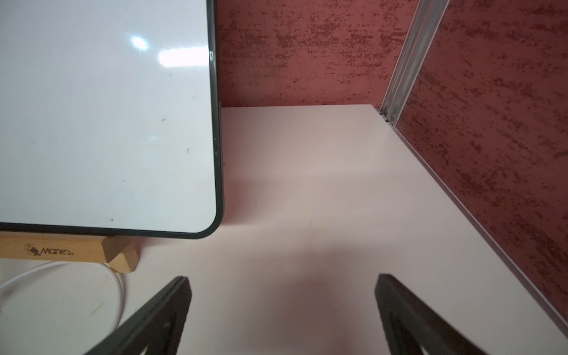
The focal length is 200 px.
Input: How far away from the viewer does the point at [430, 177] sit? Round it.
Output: ~29 centimetres
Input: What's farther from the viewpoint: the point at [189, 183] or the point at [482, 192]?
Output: the point at [482, 192]
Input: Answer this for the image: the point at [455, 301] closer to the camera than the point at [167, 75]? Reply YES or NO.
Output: NO
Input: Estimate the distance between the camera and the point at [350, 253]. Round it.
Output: ~21 centimetres
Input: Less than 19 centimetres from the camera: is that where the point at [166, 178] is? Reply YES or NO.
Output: YES
